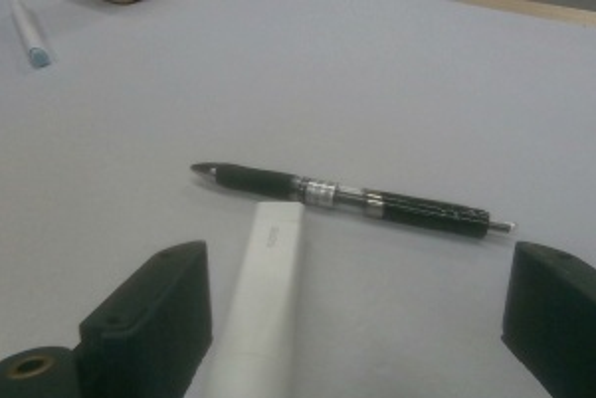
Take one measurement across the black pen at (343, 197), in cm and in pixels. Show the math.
Real size ≈ 15.2 cm
Edge pixels: (190, 168), (509, 229)
Apparent size = sqrt((509 - 190)^2 + (229 - 168)^2) = 325 px
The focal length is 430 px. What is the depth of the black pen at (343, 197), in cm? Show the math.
Distance from the camera = focal length * real size / apparent size = 430 * 15.2 / 325 = 20.1 cm
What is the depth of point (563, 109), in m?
0.244
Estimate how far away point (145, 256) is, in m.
0.184
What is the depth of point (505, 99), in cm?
25.5
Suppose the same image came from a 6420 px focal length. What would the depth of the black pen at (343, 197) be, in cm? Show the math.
Distance from the camera = focal length * real size / apparent size = 6420 * 15.2 / 325 = 300.3 cm
